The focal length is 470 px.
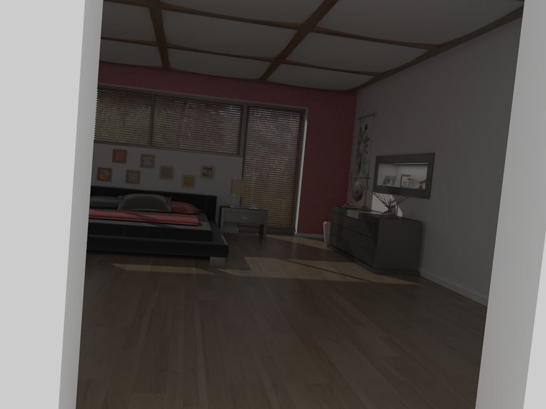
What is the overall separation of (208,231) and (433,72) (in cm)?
310

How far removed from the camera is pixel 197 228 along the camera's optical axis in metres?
5.20

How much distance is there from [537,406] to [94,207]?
5.89m

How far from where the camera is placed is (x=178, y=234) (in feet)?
16.6

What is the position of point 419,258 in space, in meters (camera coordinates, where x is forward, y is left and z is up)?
(5.34, -1.65, -0.61)

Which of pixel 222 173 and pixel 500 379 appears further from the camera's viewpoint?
pixel 222 173

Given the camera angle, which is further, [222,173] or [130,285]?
[222,173]

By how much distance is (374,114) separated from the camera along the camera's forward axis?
6.91 metres

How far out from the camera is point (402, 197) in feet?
19.2

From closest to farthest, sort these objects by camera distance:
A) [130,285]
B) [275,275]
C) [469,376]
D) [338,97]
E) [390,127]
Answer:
[469,376], [130,285], [275,275], [390,127], [338,97]

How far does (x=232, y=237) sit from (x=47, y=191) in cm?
591

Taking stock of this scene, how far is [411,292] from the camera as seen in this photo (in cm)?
438

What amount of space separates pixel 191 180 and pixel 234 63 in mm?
2046

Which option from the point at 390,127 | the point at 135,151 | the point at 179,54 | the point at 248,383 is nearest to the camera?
the point at 248,383

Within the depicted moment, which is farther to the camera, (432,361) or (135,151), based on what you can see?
(135,151)

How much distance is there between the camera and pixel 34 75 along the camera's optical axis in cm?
101

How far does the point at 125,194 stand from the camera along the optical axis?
6949 mm

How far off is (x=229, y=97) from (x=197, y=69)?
92 cm

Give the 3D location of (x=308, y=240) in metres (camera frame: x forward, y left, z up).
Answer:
(7.41, -0.56, -0.56)

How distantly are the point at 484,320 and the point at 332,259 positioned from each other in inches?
94.1

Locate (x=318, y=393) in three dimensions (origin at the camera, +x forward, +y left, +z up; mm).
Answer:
(2140, -204, -856)

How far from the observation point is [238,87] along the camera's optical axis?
7409 mm

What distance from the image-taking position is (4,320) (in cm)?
104
